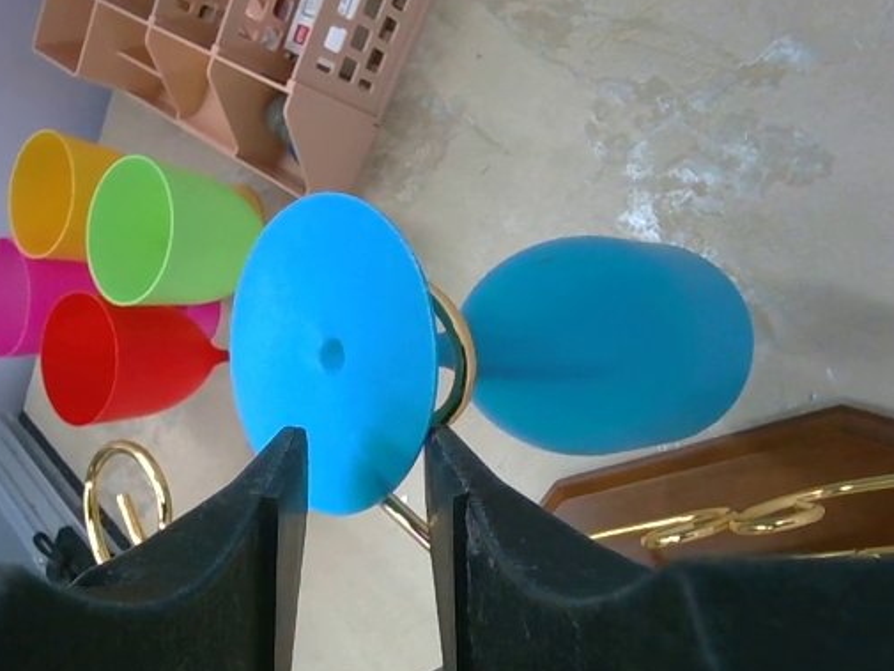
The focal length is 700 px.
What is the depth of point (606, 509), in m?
0.380
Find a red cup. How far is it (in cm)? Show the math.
Position in the image: (167, 360)
Endpoints: (40, 352), (204, 380)
Span in the image = sqrt((204 - 40)^2 + (380 - 352)^2) = 166 px
Actual span ≈ 10.5 cm
Depth = focal length * actual span / span in the image = 700 * 10.5 / 166 = 44.3 cm
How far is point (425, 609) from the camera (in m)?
0.470
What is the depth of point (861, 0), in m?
0.319
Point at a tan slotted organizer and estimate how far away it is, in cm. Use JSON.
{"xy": [174, 16], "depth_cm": 50.6}
